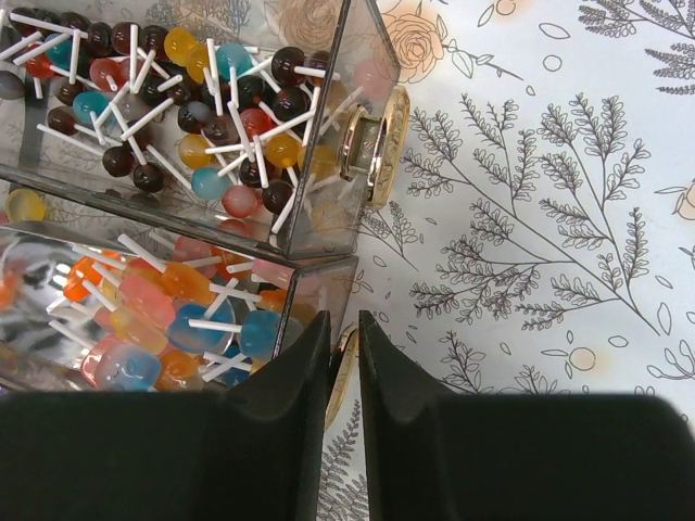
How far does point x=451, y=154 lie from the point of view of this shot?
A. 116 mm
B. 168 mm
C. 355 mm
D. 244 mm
B
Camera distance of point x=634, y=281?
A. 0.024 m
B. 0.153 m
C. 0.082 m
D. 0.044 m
B
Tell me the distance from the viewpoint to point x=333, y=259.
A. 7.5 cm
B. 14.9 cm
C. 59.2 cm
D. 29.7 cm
B
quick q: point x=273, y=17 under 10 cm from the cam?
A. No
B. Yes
A
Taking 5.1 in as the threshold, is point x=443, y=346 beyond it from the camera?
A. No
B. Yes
B
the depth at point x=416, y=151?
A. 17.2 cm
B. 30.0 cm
A
